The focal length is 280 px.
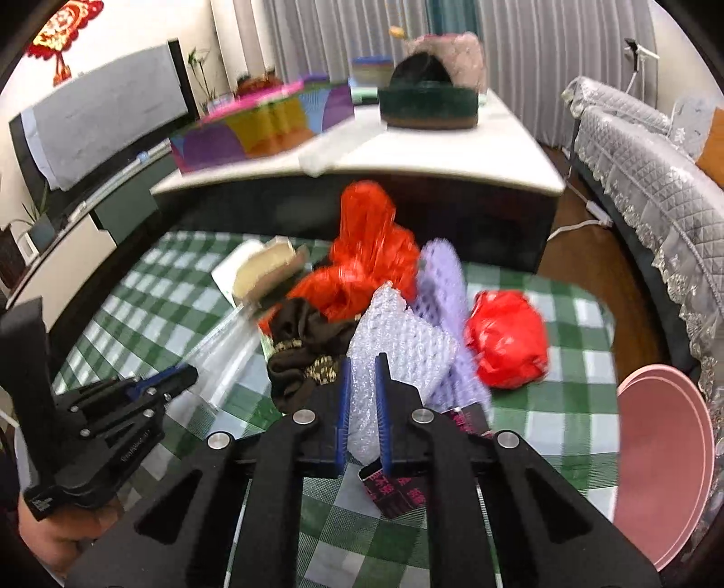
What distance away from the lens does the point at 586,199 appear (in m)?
0.91

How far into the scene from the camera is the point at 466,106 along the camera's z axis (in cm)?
28.3

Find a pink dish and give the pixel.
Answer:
(661, 466)

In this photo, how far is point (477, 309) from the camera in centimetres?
19.1

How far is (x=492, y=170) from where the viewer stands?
0.670ft

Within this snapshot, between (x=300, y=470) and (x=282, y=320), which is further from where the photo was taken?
(x=282, y=320)

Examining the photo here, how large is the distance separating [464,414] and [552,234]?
91.1 centimetres

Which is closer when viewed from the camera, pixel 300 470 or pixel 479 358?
pixel 300 470

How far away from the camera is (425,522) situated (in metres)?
0.13

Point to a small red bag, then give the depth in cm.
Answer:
[507,344], 16.4 cm

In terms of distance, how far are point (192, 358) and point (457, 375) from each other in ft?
0.75

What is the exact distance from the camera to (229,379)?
217mm

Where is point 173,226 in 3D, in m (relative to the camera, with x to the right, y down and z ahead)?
(-0.349, -0.131, 0.419)

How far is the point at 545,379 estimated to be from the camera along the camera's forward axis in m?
0.17

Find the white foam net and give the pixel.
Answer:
(398,335)

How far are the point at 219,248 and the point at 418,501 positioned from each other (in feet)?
1.27

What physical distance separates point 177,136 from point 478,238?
44.9cm

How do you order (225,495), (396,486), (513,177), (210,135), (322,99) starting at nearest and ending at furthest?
1. (225,495)
2. (396,486)
3. (513,177)
4. (210,135)
5. (322,99)

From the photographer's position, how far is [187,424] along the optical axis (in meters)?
0.19

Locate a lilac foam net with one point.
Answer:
[441,281]

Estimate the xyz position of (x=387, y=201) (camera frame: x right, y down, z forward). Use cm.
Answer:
(1.8, -6.8, 18.9)
